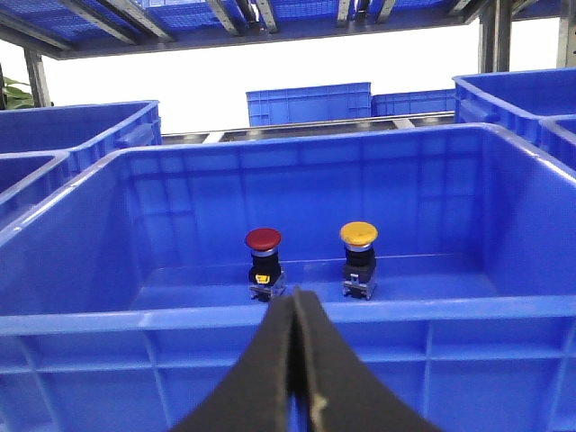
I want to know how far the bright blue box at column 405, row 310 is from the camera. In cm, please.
20.7cm

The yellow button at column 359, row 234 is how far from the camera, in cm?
45.7cm

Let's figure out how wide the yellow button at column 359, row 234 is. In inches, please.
1.5in

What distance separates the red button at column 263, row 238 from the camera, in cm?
47.3cm

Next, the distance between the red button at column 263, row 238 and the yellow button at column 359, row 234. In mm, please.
101mm

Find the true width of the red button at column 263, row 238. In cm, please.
3.8cm

